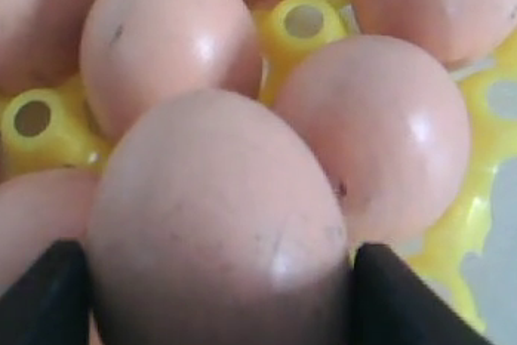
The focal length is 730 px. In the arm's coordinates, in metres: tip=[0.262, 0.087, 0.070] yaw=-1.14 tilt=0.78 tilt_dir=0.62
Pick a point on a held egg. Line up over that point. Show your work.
Held egg: pixel (218, 205)
Going straight down, the gripper lands at: (221, 294)
Gap right in the picture ≈ 0.004 m
Gap up in the picture ≈ 0.008 m
Picture right, in the arm's axes = (cos(yaw), sin(yaw)) = (cos(-1.14), sin(-1.14)) = (0.418, -0.909)
Picture up, in the arm's axes = (-sin(yaw), cos(yaw)) = (0.909, 0.418)
Move = gap right × picture right + gap up × picture up = 0.004 × (0.418, -0.909) + 0.008 × (0.909, 0.418) = (0.009, 0.000) m
Target = tip + move = (0.262, 0.087) + (0.009, 0.000) = (0.271, 0.087) m
Distance to move = √(0.009² + 0.000²) = 0.009 m
Already lined up (within 0.02 m)? 0.009 < 0.02, so yes
